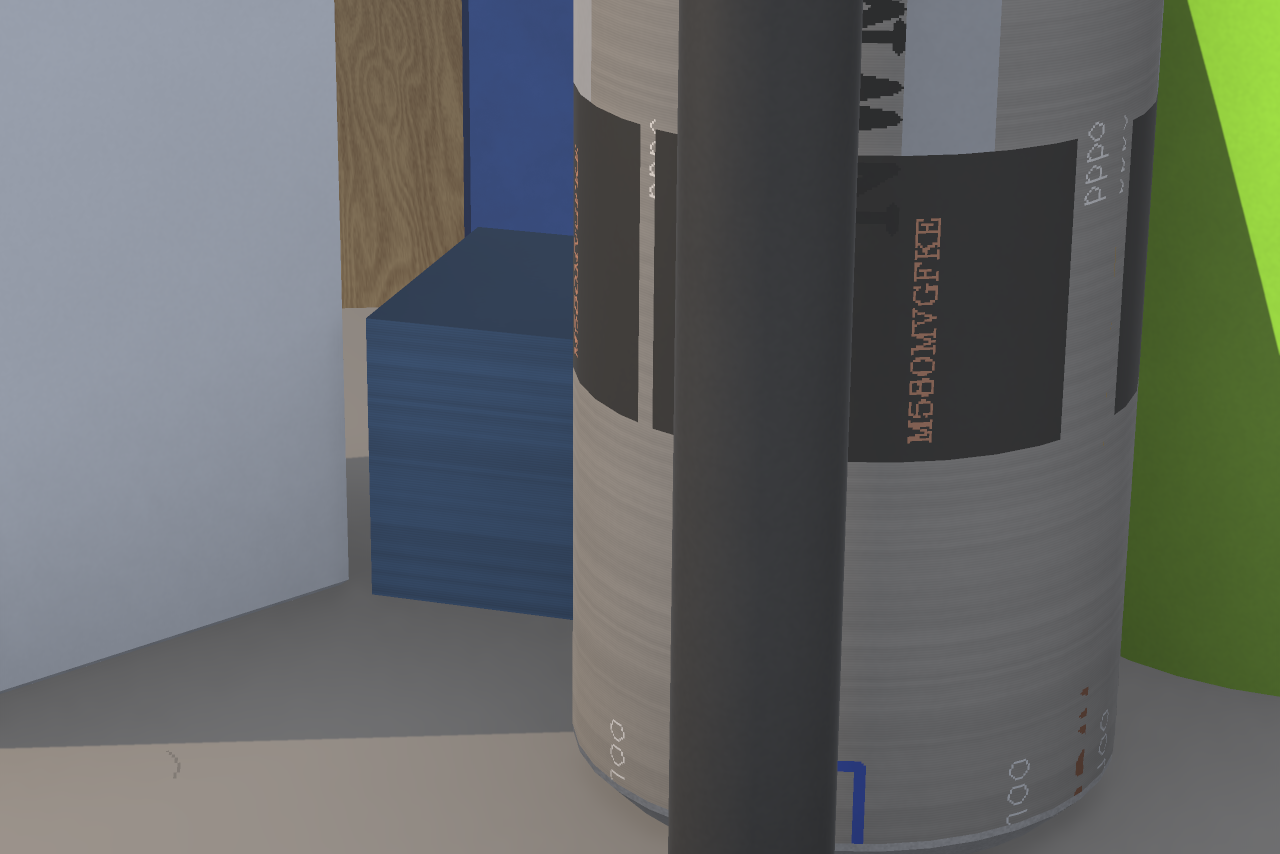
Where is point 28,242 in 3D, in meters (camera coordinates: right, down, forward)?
(-0.075, -0.023, 0.385)

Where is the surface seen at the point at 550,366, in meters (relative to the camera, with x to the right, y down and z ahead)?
(-0.012, -0.008, 0.413)

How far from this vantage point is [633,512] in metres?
0.353

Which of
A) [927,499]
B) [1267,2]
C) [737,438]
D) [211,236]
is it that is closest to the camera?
[737,438]

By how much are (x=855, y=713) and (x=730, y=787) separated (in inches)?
1.27

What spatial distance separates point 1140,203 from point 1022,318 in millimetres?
23

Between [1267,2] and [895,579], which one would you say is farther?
[1267,2]

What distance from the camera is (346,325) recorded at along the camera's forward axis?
21.37 inches

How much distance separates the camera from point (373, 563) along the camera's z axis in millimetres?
430

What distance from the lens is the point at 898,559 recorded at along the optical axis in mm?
342

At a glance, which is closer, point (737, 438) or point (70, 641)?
point (737, 438)

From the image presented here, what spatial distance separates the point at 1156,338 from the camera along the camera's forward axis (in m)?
0.397

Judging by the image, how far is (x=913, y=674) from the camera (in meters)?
0.347

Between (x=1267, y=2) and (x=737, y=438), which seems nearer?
(x=737, y=438)

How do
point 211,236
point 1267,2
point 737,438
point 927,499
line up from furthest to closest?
point 211,236
point 1267,2
point 927,499
point 737,438

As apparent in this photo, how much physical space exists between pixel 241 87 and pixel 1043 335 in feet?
0.386

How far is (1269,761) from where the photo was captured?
38.6 centimetres

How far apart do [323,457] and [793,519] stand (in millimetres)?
130

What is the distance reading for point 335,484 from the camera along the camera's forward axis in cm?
42.9

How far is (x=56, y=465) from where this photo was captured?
0.396 meters

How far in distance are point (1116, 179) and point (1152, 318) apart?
2.36 inches

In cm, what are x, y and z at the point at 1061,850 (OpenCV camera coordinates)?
(4.9, 4.9, 36.3)

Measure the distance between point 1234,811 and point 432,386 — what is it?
0.120 meters
